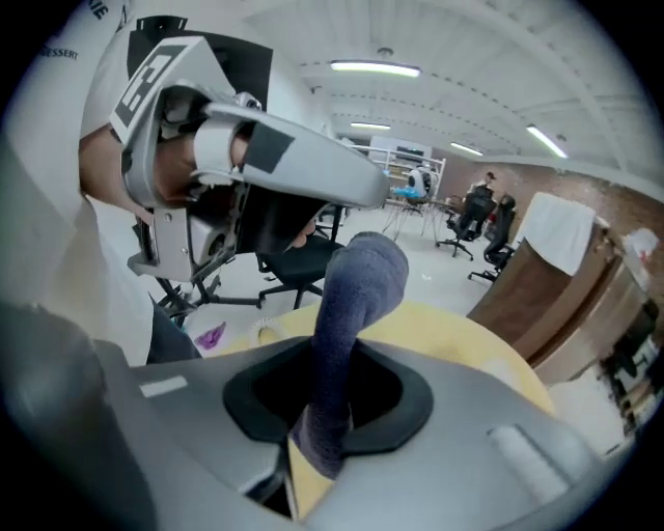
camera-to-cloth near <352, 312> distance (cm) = 8.3
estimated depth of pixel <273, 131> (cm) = 5.4
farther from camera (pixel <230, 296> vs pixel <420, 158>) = pixel <420, 158>
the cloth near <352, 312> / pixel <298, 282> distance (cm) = 68.8
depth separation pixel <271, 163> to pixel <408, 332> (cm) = 17.6
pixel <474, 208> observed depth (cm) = 167.9
